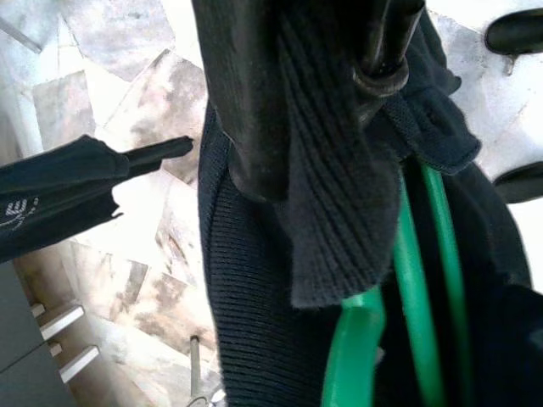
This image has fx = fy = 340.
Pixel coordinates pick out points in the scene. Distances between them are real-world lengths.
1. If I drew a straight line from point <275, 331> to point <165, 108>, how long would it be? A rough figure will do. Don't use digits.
Nine hundred forty-two millimetres
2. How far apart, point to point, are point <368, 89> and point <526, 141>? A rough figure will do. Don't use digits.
Seven hundred forty-five millimetres
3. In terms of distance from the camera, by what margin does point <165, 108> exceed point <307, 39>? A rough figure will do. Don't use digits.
Eight hundred fifty-seven millimetres
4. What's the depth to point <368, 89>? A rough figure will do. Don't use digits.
Sixty-nine millimetres
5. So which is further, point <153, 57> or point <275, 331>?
Point <153, 57>
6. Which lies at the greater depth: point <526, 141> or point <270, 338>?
Point <526, 141>
